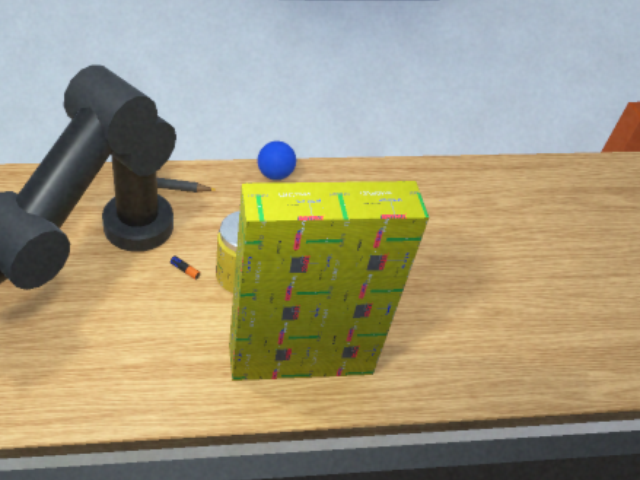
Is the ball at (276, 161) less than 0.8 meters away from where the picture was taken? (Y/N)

N

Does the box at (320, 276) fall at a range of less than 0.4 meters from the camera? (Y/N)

N

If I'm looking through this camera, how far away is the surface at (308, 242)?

About 0.780 meters.

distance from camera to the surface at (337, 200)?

It's 0.779 meters away.

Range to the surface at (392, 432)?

It's roughly 0.968 meters from the lens.

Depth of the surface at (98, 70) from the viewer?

The surface at (98, 70) sits about 0.917 meters away.

